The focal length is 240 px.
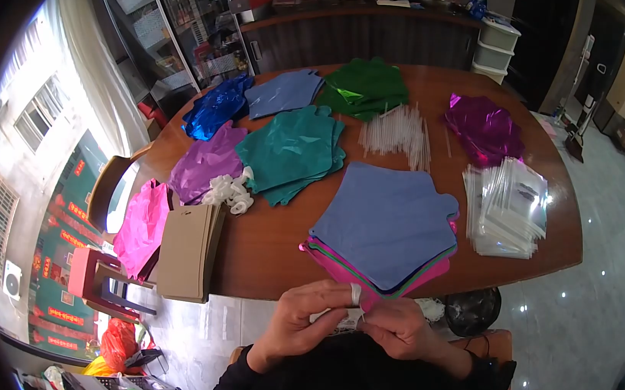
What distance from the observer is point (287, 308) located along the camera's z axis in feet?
0.708

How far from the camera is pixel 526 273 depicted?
28.8 centimetres

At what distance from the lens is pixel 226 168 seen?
51.6 cm

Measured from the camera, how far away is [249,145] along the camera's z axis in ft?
1.785

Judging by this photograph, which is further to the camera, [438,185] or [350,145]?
[350,145]

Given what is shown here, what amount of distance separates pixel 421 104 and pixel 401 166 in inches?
9.25

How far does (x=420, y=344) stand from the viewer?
216mm

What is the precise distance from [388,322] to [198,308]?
4.231 feet

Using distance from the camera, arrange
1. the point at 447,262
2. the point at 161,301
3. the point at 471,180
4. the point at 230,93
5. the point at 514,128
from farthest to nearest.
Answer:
the point at 161,301 → the point at 230,93 → the point at 514,128 → the point at 471,180 → the point at 447,262

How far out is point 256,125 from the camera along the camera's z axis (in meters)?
0.592

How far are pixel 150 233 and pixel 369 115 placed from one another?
602 millimetres

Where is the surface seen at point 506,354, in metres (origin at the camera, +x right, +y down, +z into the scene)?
(0.607, 0.502, 0.416)

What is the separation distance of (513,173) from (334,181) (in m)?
0.420

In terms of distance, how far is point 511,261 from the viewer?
304 millimetres

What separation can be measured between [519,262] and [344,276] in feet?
1.125

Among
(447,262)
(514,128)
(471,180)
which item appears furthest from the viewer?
(514,128)

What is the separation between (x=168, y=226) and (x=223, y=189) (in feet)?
0.485

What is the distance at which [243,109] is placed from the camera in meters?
0.638

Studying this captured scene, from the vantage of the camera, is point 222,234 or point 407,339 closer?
point 407,339

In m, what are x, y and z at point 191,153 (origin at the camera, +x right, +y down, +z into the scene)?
(-0.336, -0.117, 0.580)

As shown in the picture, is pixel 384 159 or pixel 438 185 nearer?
pixel 438 185

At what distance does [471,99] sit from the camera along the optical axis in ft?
1.785

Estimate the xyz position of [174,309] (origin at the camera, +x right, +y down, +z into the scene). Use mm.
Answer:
(-890, 687, 1153)
